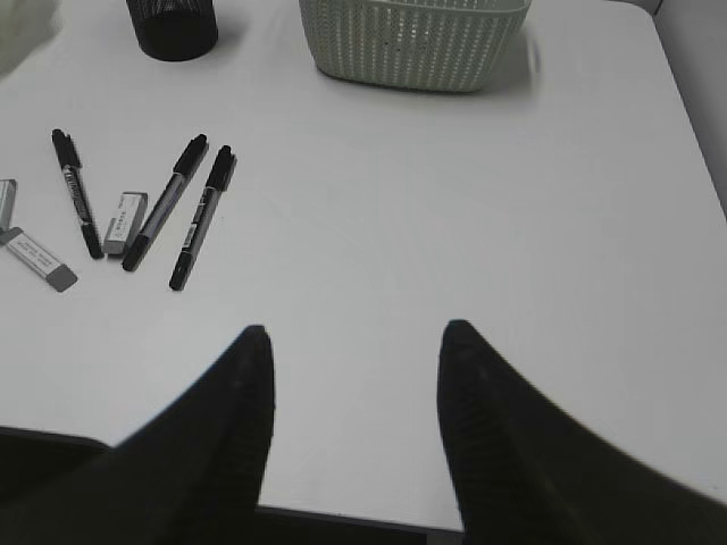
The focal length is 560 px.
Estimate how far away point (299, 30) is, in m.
0.56
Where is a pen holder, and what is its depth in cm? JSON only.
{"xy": [175, 28], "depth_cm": 50.5}
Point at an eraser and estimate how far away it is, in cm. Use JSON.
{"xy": [125, 226], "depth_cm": 39.3}
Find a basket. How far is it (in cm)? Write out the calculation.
Location: (410, 44)
Endpoints: (309, 45), (507, 45)
Size in pixels = 507 - 309 = 198 px
Real size ≈ 17.2 cm
Depth = focal length · real size / size in pixels = 560 · 17.2 / 198 = 48.6 cm
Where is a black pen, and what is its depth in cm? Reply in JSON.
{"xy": [218, 182], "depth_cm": 42.7}
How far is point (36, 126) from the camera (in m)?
0.46
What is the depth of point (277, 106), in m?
0.49
